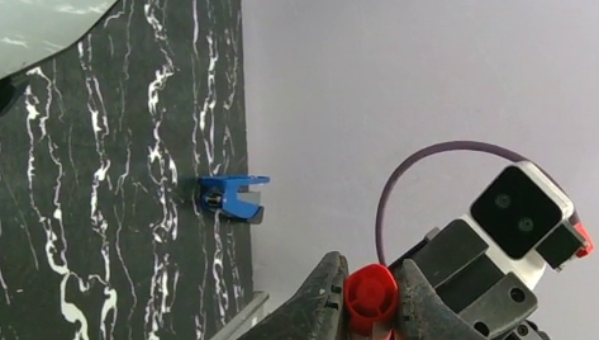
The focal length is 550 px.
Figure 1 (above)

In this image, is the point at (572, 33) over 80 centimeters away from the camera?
nope
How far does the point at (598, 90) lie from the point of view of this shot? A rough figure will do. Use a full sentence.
The distance from the camera to the point at (598, 90) comes out to 67 centimeters.
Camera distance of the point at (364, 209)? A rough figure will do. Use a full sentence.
The z-distance from the camera to the point at (364, 209) is 76 centimeters.
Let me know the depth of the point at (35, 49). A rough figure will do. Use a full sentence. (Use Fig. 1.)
The point at (35, 49) is at a depth of 30 centimeters.
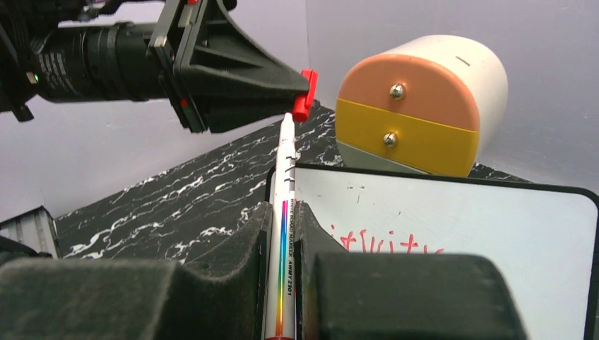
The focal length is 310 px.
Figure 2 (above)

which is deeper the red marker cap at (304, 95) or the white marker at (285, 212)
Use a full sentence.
Depth comparison of the red marker cap at (304, 95) and the white marker at (285, 212): the farther is the red marker cap.
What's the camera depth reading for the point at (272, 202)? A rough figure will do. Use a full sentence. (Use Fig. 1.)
The distance from the camera to the point at (272, 202) is 78 centimeters.
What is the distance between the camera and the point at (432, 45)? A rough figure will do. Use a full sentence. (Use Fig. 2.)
Judging by eye, the point at (432, 45) is 45 centimeters from the camera.
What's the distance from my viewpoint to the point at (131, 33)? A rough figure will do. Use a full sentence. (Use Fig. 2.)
The point at (131, 33) sits 21 centimeters from the camera.
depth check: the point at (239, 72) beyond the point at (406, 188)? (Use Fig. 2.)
nope
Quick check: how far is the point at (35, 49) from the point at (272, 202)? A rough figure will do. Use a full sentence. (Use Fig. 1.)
The actual distance between the point at (35, 49) and the point at (272, 202) is close to 51 centimeters.
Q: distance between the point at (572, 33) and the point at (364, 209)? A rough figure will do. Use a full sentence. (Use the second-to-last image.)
The estimated distance from the point at (364, 209) to the point at (572, 33) is 36 centimeters.
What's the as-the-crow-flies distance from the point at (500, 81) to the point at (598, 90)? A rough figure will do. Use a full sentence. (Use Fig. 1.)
The point at (500, 81) and the point at (598, 90) are 13 centimeters apart.
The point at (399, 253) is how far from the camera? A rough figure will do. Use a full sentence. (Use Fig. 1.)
From where the picture was taken, the point at (399, 253) is about 75 centimeters away.
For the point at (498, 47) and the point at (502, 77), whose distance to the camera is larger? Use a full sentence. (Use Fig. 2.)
Between the point at (502, 77) and the point at (498, 47), the one that lies farther from the camera is the point at (498, 47).
